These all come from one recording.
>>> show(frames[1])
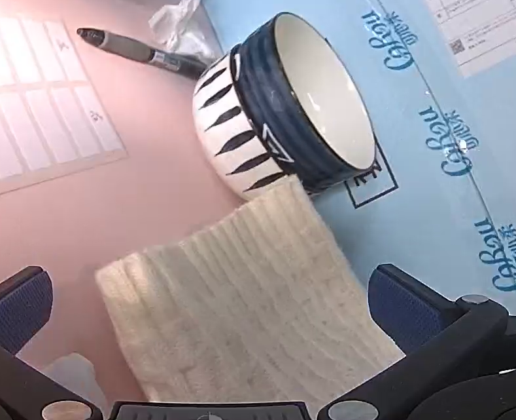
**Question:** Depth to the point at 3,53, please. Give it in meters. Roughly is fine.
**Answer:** about 0.19 metres

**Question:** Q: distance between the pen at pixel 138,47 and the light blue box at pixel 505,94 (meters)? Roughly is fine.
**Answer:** about 0.24 metres

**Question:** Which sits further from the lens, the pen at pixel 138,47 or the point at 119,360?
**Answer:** the pen at pixel 138,47

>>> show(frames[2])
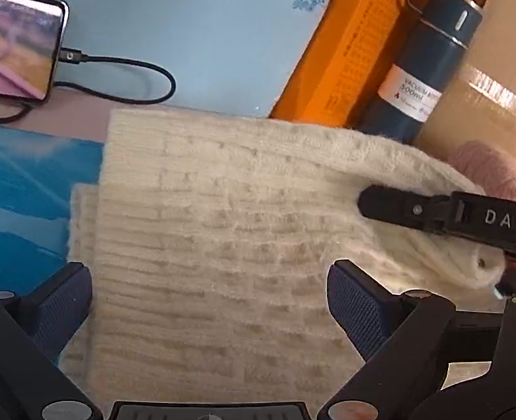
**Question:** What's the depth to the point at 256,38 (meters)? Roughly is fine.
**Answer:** about 0.43 metres

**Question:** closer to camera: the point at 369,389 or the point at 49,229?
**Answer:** the point at 369,389

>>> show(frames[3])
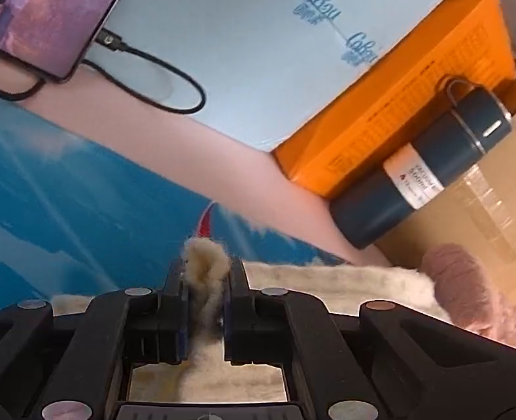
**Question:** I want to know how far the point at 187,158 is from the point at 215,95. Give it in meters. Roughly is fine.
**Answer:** about 0.07 metres

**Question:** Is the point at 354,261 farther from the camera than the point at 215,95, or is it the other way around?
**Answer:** the point at 354,261

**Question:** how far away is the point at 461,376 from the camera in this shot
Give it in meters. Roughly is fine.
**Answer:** about 0.07 metres

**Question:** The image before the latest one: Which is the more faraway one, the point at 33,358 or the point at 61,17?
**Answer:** the point at 61,17

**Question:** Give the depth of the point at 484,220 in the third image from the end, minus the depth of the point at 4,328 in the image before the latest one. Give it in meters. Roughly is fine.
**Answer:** 0.23 metres

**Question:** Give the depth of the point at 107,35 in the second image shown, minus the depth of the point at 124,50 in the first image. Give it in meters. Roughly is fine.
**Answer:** 0.07 metres

